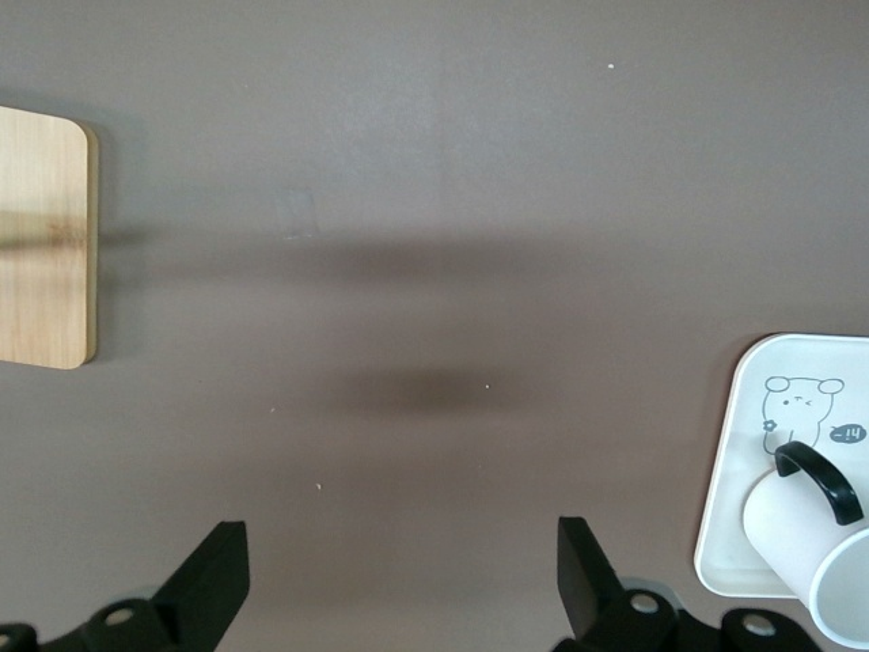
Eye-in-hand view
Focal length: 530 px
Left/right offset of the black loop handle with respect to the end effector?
Right 25.1 cm.
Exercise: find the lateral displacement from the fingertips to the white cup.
Right 25.6 cm.
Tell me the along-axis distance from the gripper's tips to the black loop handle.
Roughly 18.7 cm.
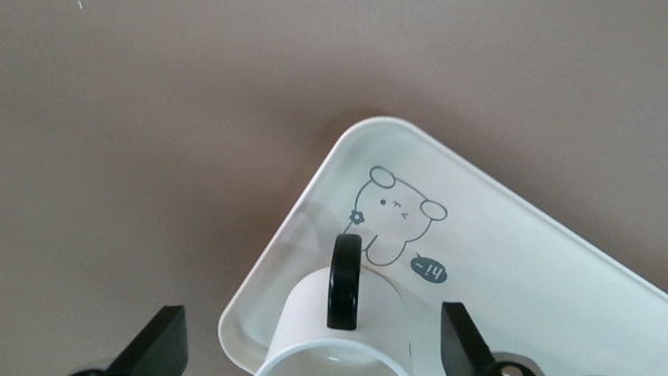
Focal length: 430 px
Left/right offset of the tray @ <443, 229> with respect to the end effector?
Right 7.7 cm.
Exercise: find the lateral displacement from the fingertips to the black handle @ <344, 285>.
Right 1.0 cm.
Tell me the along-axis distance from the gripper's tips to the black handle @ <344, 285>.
Roughly 6.6 cm.
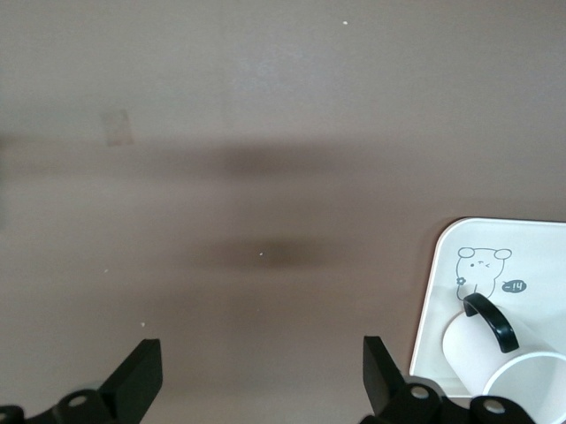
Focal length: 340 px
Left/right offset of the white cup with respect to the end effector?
Right 27.0 cm.
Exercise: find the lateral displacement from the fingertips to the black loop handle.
Right 19.3 cm.
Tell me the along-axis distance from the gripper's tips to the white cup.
Roughly 17.4 cm.
